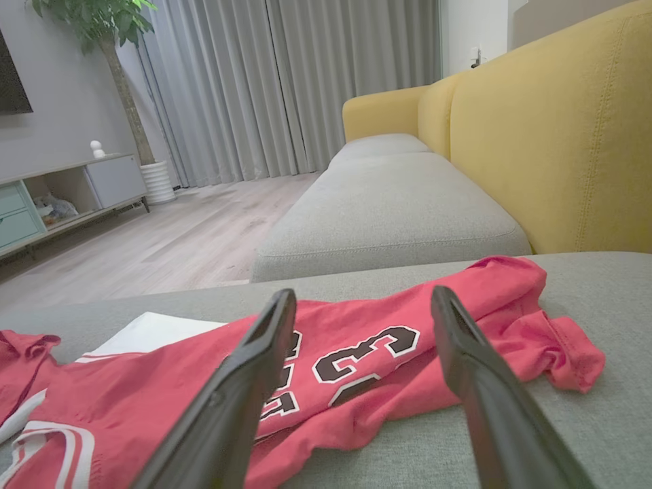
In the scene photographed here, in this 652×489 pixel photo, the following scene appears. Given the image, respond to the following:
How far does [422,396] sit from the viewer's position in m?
0.201

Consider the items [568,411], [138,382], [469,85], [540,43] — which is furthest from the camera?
[469,85]

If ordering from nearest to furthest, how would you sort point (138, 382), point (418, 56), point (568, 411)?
point (568, 411), point (138, 382), point (418, 56)

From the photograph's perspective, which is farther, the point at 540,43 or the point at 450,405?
the point at 540,43

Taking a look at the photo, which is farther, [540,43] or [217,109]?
[217,109]

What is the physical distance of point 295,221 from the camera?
774mm

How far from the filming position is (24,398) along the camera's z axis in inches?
10.99

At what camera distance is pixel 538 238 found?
0.596 m

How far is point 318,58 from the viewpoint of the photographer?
133.88 inches

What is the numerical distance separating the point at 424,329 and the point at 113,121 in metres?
3.706

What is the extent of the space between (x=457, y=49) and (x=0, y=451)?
298.9cm

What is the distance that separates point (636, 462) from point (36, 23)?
3713mm

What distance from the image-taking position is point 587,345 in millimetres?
213

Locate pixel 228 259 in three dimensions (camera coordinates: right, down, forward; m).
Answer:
(-0.460, 0.076, 1.647)

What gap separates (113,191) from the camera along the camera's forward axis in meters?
2.670

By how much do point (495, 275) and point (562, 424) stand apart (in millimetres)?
139

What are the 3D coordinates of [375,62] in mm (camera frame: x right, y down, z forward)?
(489, -1759, 3333)

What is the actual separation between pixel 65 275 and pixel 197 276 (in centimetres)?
85.9

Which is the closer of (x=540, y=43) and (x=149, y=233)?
(x=540, y=43)

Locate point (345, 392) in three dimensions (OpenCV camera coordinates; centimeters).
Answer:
(1.2, 9.6, 21.0)

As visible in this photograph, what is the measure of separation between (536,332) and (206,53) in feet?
13.300

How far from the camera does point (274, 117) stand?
365.0cm

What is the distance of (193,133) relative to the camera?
3.829 m
